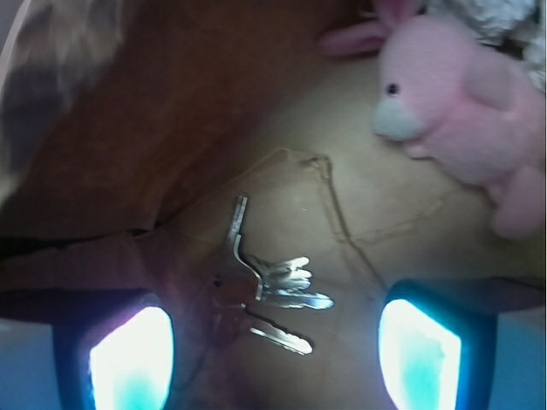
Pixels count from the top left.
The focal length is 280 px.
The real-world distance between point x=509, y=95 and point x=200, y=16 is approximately 95 millimetres.
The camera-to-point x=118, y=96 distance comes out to 87 millimetres.
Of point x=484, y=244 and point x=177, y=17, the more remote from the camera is point x=484, y=244.
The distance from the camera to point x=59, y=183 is 88 millimetres.
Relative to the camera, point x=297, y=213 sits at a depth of 130 millimetres.
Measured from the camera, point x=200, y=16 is 86 millimetres away.
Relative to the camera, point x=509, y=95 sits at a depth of 71 millimetres.
